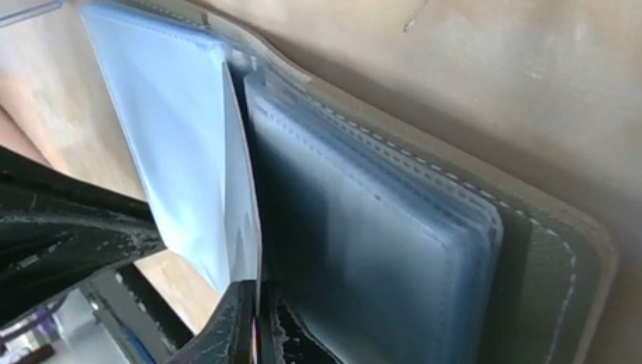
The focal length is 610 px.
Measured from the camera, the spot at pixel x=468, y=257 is 9 cm away.
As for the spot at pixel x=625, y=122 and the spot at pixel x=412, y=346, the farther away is the spot at pixel x=412, y=346.
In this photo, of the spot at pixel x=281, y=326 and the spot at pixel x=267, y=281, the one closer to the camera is the spot at pixel x=281, y=326.
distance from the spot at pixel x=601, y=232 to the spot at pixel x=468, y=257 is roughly 2 cm
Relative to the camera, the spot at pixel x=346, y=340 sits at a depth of 13 cm.
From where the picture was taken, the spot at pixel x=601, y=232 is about 8 cm away.
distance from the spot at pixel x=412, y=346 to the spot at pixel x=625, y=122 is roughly 5 cm
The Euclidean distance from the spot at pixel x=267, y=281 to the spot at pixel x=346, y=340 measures 2 cm.
